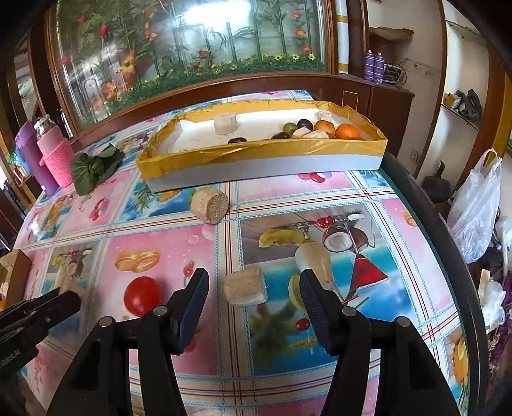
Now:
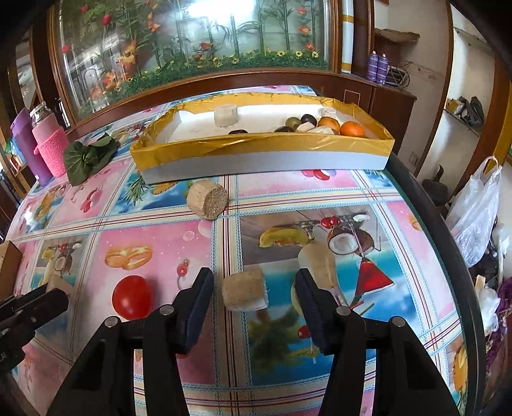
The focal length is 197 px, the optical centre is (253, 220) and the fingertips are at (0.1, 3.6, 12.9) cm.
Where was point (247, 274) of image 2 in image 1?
[247, 272]
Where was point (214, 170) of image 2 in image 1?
[216, 177]
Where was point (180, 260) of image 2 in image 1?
[185, 261]
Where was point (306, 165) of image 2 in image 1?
[302, 169]
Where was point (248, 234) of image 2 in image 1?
[248, 236]
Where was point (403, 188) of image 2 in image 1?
[398, 187]
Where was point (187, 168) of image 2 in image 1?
[190, 177]
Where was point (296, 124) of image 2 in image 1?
[293, 129]
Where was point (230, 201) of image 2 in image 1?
[231, 206]
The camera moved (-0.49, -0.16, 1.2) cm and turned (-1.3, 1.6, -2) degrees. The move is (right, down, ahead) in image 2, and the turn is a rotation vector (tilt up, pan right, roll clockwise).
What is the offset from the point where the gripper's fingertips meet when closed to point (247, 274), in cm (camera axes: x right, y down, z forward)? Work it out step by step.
Same point in image 1: (247, 272)
Lens distortion: small
Corrected for the turn = (247, 272) rotated by (1.3, -1.6, 2) degrees = (240, 267)
Parallax in x = 240 − 247 = -7 px, too small to triangulate
Estimated depth ≈ 10.9 cm
Right of the camera = (x − centre x) × depth ÷ focal length = (247 − 253) × 10.9 ÷ 197 = -0.3 cm
Down from the camera = (y − centre y) × depth ÷ focal length = (274 − 220) × 10.9 ÷ 197 = 3.0 cm
Offset = (right, down, depth) − fingertips = (-0.3, 3.0, 10.9) − (0.1, 3.6, 12.9) = (-0.4, -0.6, -2.0) cm
If I closed now, would that point be between the fingertips? maybe
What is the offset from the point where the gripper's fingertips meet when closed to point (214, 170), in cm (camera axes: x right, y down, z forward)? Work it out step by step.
Same point in image 1: (216, 177)
Lens distortion: small
Corrected for the turn = (216, 177) rotated by (1.3, -1.6, 2) degrees = (212, 171)
Parallax in x = 212 − 214 = -2 px, too small to triangulate
Estimated depth ≈ 19.0 cm
Right of the camera ≈ -3.8 cm
Down from the camera ≈ -5.1 cm
Offset = (right, down, depth) − fingertips = (-3.8, -5.1, 19.0) − (0.1, 3.6, 12.9) = (-3.9, -8.7, 6.1) cm
If I closed now, would that point be between the fingertips? no
